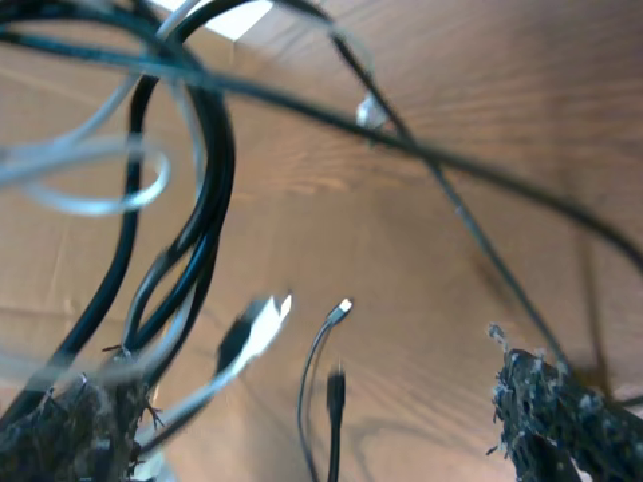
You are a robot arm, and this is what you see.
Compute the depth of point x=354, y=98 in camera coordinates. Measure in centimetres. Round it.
47 centimetres
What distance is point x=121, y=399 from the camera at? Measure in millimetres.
96 millimetres
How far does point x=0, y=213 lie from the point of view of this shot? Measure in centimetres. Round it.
70 centimetres
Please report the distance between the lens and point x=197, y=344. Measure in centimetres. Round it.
70 centimetres
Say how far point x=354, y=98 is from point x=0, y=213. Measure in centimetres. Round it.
63 centimetres
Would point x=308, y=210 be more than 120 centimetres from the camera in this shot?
no
